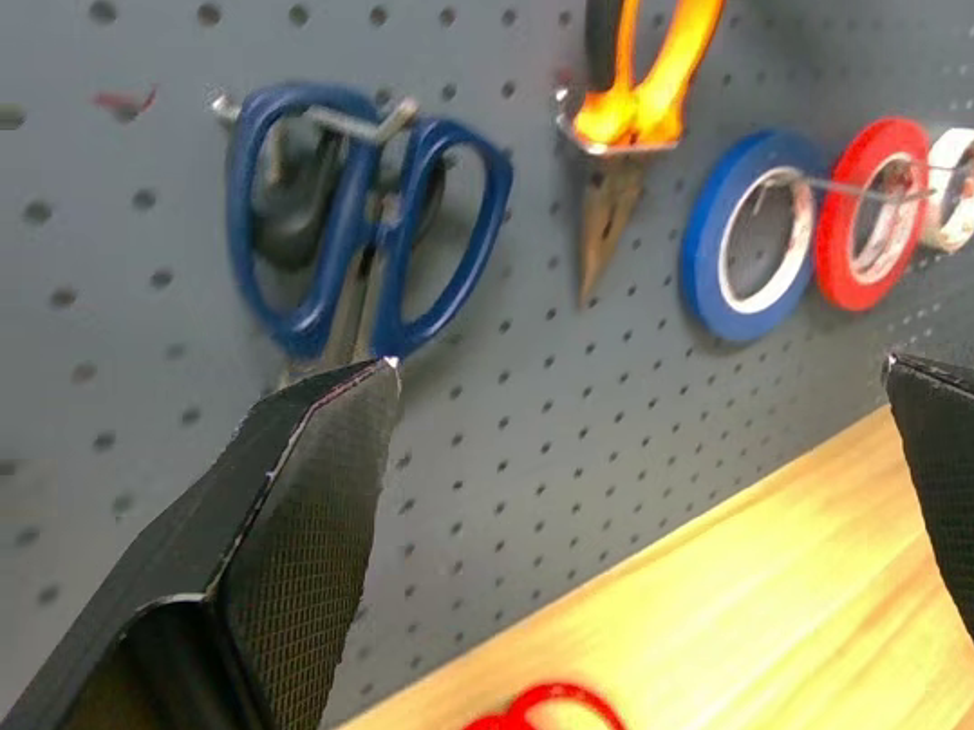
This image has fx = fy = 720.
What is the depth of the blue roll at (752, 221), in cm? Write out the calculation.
Real size ~ 11.4 cm
Edge pixels: (734, 341), (766, 130)
Apparent size = sqrt((766 - 734)**2 + (341 - 130)**2) = 213 px
Distance from the camera = focal length * real size / apparent size = 720 * 11.4 / 213 = 38.5 cm
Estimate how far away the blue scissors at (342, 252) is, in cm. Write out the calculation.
Real size ~ 6.4 cm
Edge pixels: (310, 357), (377, 145)
Apparent size = sqrt((377 - 310)**2 + (357 - 145)**2) = 222 px
Distance from the camera = focal length * real size / apparent size = 720 * 6.4 / 222 = 20.8 cm
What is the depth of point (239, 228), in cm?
19.3
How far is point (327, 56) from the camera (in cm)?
21.3
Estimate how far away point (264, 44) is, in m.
0.201
